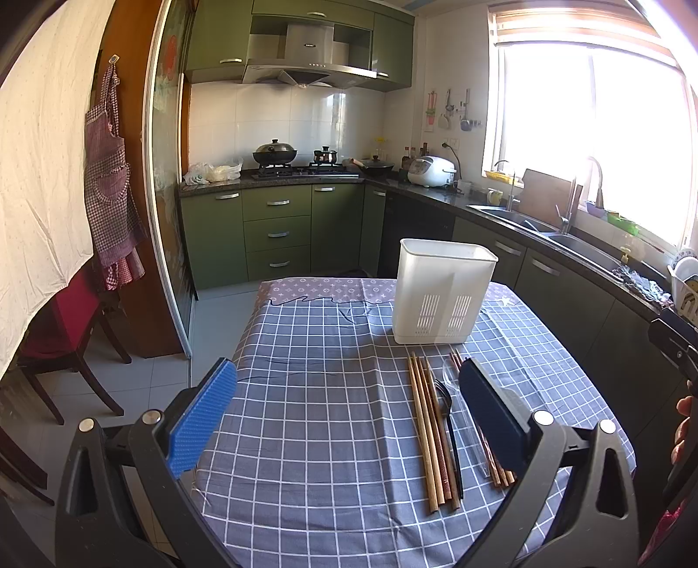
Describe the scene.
A kitchen with green cabinets, a stove and a sink beneath a bright window. In front is a table with a checked cloth, holding a white slotted container, chopsticks and other utensils. Two gripper fingers with blue pads reach in from the bottom.

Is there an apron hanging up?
Yes, a checked apron hangs on the left side.

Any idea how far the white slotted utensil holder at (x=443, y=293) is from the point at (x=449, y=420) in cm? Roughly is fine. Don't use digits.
Eighteen centimetres

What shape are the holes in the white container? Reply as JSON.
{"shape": "narrow slots"}

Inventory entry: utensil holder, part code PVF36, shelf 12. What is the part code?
The part code is PVF36.

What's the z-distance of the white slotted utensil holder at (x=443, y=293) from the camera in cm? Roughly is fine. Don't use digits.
Thirty-seven centimetres

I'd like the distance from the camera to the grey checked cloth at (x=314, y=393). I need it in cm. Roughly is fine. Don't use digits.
Thirty-three centimetres

